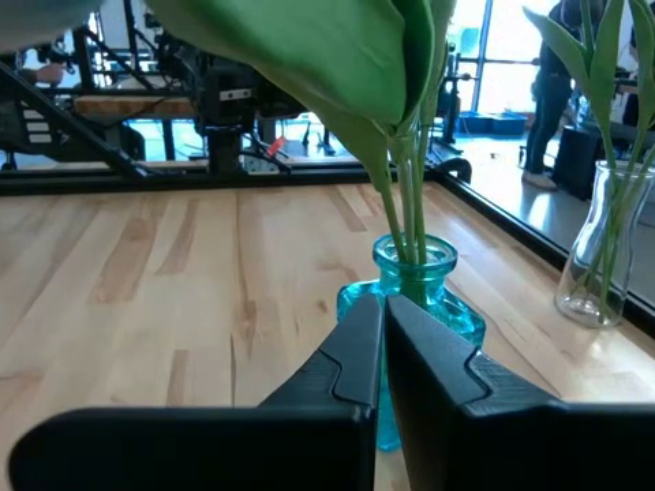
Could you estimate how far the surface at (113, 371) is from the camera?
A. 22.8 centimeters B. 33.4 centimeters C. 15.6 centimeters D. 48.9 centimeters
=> B
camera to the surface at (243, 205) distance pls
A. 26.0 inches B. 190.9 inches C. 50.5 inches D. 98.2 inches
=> A
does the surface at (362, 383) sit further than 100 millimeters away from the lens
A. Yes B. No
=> B
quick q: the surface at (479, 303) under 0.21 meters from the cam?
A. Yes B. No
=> B
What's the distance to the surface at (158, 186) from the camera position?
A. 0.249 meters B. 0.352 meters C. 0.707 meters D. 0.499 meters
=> C
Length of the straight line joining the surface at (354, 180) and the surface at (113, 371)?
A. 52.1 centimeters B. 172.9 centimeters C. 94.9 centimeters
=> A
